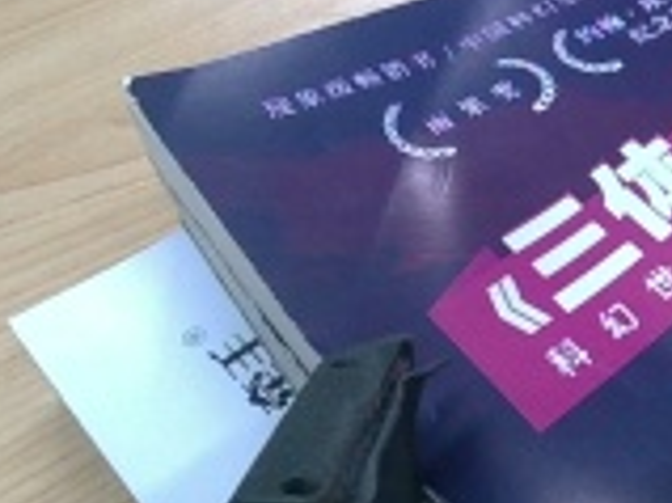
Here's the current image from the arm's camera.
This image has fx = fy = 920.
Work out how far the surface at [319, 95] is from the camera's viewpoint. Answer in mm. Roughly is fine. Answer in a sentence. Looking through the camera, the surface at [319, 95] is about 148 mm away.
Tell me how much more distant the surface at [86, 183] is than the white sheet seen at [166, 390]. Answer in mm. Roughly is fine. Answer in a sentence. The surface at [86, 183] is farther from the camera than the white sheet seen at [166, 390] by 64 mm.
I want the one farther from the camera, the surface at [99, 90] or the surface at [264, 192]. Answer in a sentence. Comparing the surface at [264, 192] and the surface at [99, 90], the more distant object is the surface at [99, 90].
